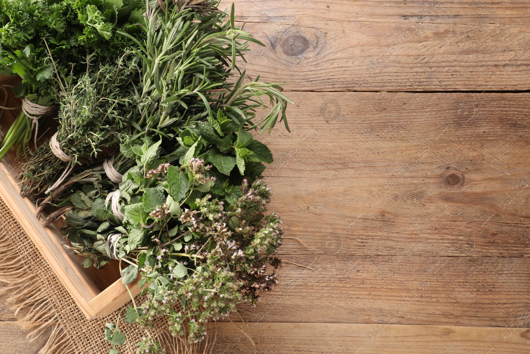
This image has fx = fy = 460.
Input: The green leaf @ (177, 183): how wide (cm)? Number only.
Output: 2.0
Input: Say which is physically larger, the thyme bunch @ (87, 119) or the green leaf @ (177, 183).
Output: thyme bunch
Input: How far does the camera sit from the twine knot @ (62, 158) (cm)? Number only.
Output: 49.5
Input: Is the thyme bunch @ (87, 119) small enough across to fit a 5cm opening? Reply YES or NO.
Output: NO
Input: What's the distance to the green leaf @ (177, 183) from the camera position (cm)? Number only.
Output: 43.5
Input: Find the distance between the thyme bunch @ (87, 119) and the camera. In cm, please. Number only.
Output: 45.9
